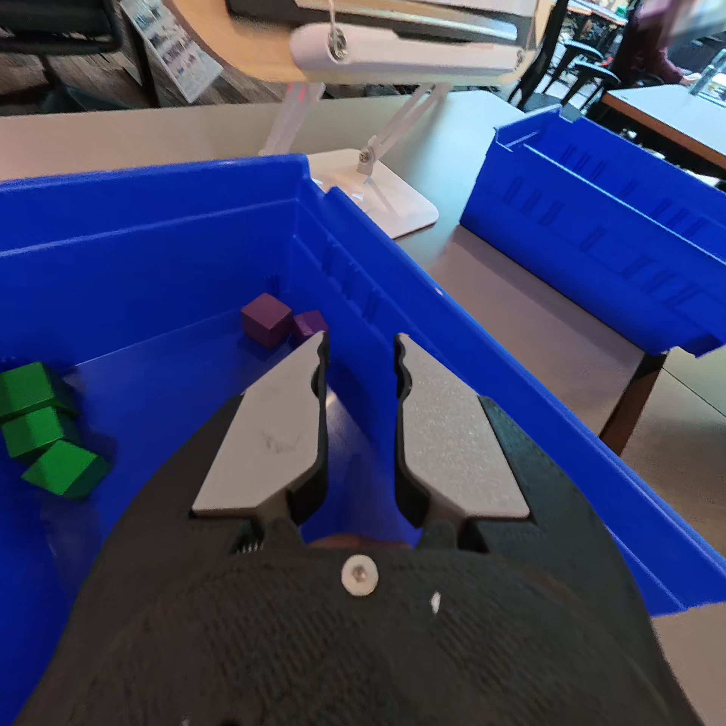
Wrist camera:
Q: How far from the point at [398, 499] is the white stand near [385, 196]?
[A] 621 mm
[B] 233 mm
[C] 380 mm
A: C
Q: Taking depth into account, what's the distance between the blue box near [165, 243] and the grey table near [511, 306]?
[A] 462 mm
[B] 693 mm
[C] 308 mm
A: C
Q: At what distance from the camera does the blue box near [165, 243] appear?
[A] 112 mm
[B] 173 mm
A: B
